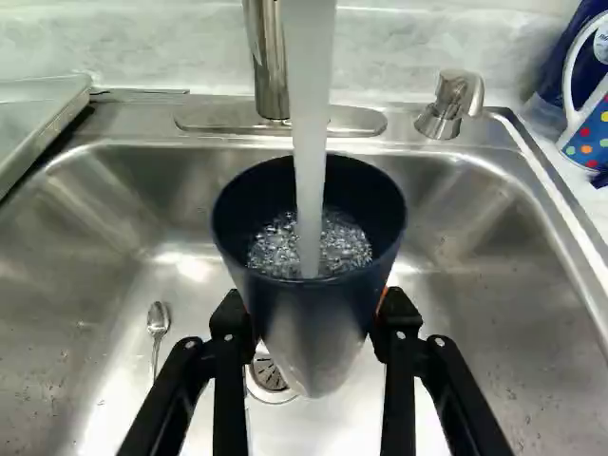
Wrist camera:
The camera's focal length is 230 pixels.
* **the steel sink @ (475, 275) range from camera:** 291 mm.
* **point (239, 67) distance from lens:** 304 mm.
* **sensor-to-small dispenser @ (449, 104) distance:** 245 mm.
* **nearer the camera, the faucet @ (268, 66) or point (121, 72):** The faucet @ (268, 66).
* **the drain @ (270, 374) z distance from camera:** 332 mm.
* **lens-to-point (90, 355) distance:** 300 mm.
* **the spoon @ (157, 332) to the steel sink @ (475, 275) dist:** 462 mm.
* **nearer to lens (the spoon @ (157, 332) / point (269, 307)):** Point (269, 307).
